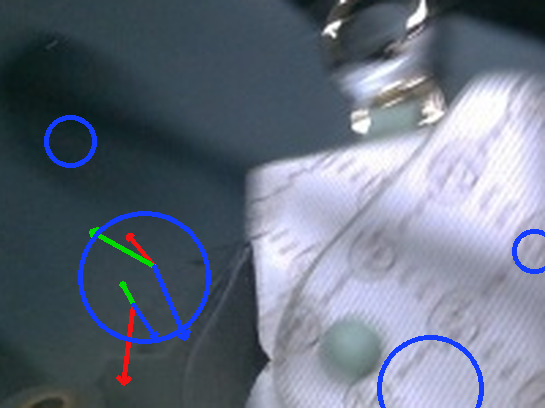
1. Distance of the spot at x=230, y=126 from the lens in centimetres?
15.7 cm
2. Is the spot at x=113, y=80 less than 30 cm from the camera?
yes
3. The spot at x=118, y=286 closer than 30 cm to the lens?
yes
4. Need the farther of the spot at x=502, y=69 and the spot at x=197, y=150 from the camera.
the spot at x=197, y=150
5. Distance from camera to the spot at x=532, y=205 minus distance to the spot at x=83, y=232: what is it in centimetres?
-7.5 cm
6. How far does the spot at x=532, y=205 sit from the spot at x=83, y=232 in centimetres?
12.3 cm
